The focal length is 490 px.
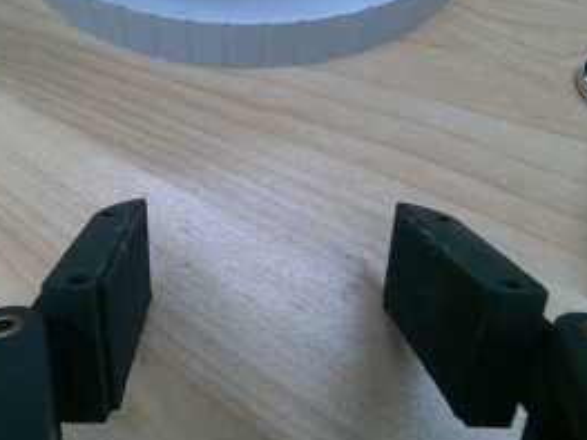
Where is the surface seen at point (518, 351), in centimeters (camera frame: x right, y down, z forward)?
(3.1, 1.9, 7.3)

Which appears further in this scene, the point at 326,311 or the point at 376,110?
the point at 376,110

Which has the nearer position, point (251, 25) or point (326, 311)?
point (326, 311)

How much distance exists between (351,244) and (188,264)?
3.9cm

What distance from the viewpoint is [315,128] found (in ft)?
0.437

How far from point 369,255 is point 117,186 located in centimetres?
6.4

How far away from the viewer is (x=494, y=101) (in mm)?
145

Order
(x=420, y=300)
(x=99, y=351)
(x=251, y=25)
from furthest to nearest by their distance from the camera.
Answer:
(x=251, y=25), (x=420, y=300), (x=99, y=351)

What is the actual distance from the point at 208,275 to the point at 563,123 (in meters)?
0.106

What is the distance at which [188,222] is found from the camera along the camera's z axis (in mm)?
115

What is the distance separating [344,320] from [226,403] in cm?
3.1

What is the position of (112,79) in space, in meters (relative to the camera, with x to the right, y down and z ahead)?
(-0.052, -0.041, 0.134)

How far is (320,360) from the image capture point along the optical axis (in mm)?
103

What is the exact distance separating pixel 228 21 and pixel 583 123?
0.333 ft

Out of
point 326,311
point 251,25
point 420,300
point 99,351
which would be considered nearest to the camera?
point 99,351

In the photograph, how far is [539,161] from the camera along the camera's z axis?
0.136 metres

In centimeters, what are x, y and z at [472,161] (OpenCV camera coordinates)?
(4.6, -1.5, 13.4)

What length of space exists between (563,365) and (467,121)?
89 millimetres

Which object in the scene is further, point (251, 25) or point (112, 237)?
point (251, 25)

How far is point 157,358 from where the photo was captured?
9.9 centimetres

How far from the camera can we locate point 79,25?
0.142 m

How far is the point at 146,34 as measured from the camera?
134mm

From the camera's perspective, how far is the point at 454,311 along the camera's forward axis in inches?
3.03
